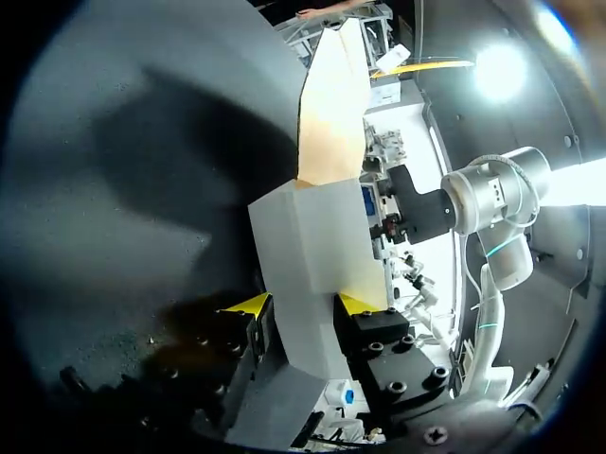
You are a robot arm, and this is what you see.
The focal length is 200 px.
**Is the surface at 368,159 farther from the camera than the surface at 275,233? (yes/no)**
yes

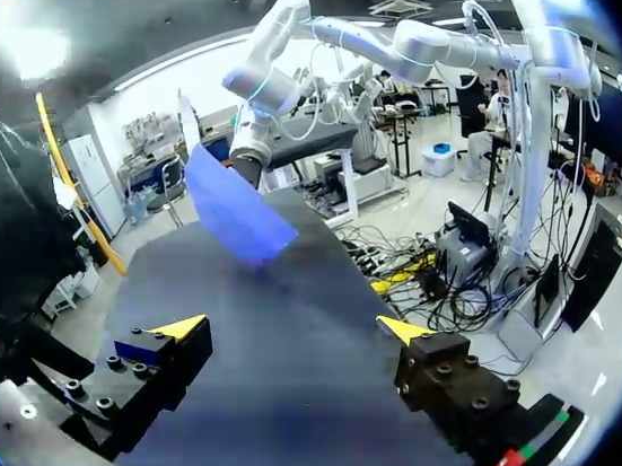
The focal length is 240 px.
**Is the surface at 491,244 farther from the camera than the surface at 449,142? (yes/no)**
no

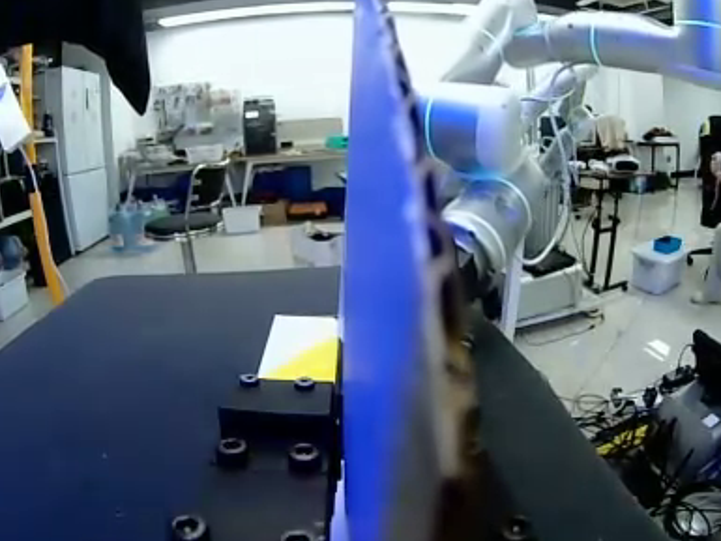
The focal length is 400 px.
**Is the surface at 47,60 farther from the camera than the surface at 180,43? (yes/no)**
no

